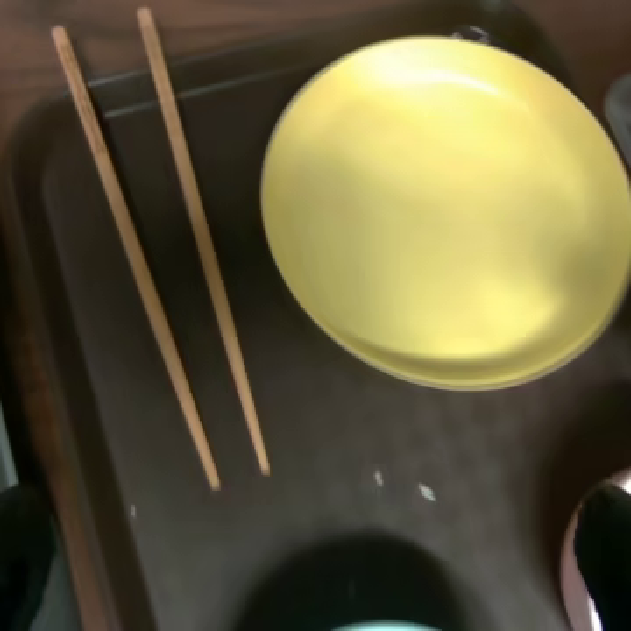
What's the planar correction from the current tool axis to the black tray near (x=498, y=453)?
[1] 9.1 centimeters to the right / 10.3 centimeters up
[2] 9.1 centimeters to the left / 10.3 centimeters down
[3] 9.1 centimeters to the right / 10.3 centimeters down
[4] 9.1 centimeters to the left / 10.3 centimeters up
3
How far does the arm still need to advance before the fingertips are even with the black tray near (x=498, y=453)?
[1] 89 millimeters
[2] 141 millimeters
2
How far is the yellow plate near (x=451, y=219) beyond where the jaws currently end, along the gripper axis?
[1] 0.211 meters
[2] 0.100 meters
1
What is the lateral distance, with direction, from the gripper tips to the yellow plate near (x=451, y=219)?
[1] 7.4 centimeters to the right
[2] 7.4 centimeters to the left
1
